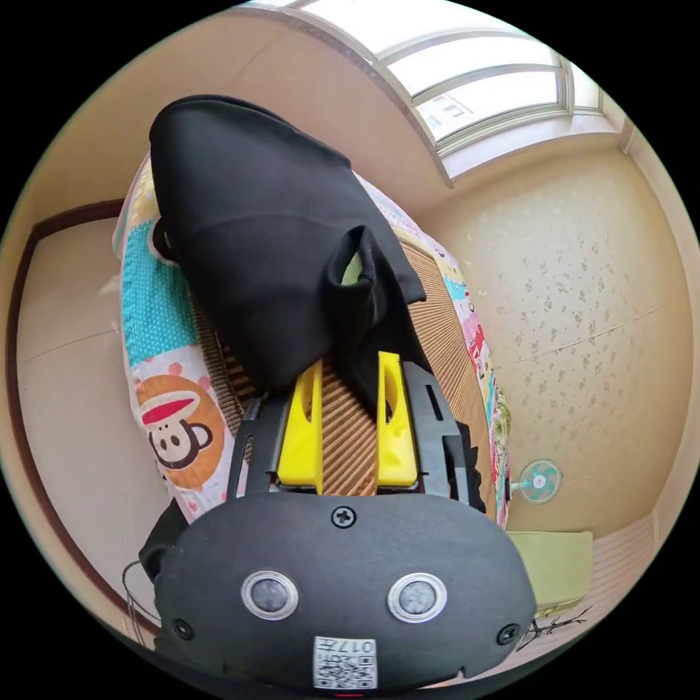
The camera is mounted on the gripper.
Relative to the camera, point (528, 355) sits at a depth of 5 ft.
Of the two, point (440, 357) and point (510, 235), the farther is point (510, 235).
The camera depth at point (477, 306) is 6 ft.
The distance between the lens and point (500, 265) is 5 ft.
The camera sees point (511, 278) at a depth of 5 ft.
Point (511, 380) lies at roughly 6 ft from the camera.
